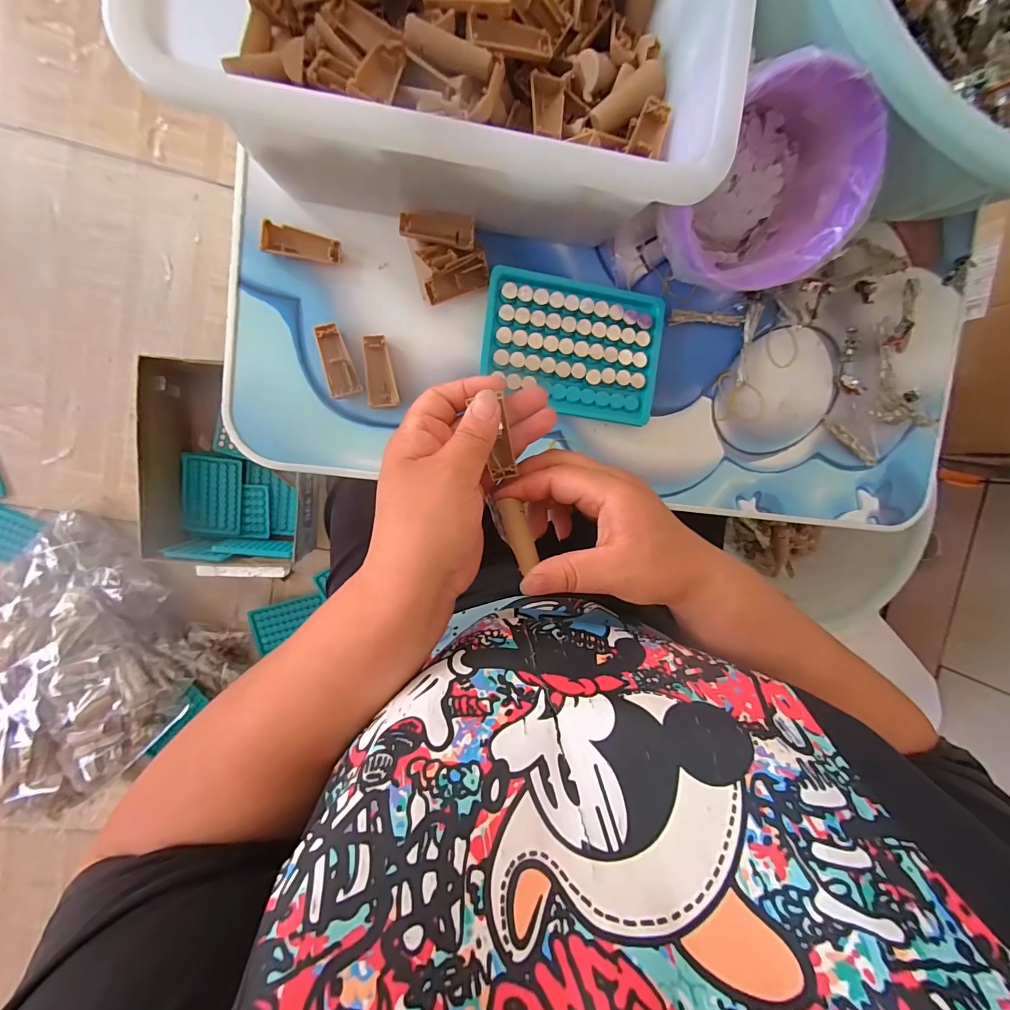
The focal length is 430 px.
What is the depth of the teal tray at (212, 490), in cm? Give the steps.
Edge pixels: (212, 453), (212, 536)
Real size ≈ 14.6 cm
Size in the image = 536 − 453 = 83 px
Distance from the camera = focal length × real size ÷ size in the image = 430 × 14.6 ÷ 83 = 75.6 cm
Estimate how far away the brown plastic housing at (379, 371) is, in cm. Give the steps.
Edge pixels: (373, 335), (384, 408)
Real size ≈ 5.3 cm
Size in the image = √((384 − 373)² + (408 − 335)²) = 74 px
Distance from the camera = focal length × real size ÷ size in the image = 430 × 5.3 ÷ 74 = 30.8 cm
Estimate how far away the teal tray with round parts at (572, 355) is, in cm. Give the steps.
Edge pixels: (484, 330), (657, 364)
Real size ≈ 13.2 cm
Size in the image = √((657 − 484)² + (364 − 330)²) = 176 px
Distance from the camera = focal length × real size ÷ size in the image = 430 × 13.2 ÷ 176 = 32.2 cm
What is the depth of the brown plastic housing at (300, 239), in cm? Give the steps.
Edge pixels: (260, 234), (340, 254)
Real size ≈ 5.7 cm
Size in the image = √((340 − 260)² + (254 − 234)²) = 82 px
Distance from the camera = focal length × real size ÷ size in the image = 430 × 5.7 ÷ 82 = 29.9 cm
